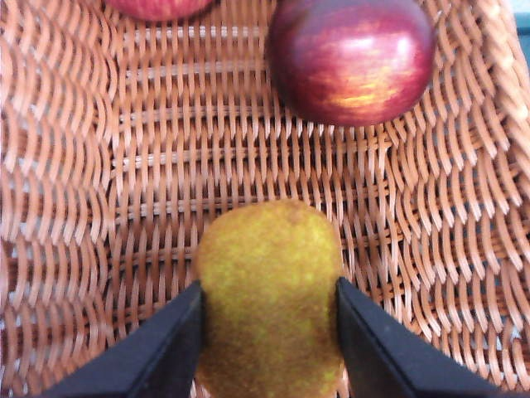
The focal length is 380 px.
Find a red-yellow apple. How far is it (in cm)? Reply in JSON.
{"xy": [353, 57], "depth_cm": 13.4}
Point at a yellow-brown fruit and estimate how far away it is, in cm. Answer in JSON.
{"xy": [270, 289], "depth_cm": 10.8}
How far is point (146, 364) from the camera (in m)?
0.077
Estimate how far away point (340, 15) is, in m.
0.135
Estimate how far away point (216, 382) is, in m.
0.112
